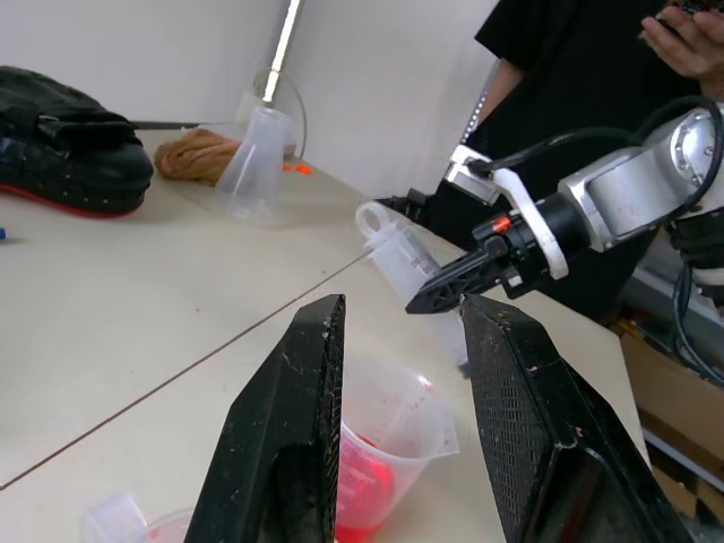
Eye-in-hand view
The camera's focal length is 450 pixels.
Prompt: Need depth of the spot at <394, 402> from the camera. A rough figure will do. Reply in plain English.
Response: Measured from the camera, the spot at <394, 402> is 276 mm away.

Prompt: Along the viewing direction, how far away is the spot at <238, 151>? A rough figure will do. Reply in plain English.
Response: The camera sees the spot at <238, 151> at a depth of 527 mm.

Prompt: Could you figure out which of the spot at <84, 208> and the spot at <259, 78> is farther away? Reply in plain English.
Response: Comparing the spot at <84, 208> with the spot at <259, 78>, the object at greater depth is the spot at <259, 78>.

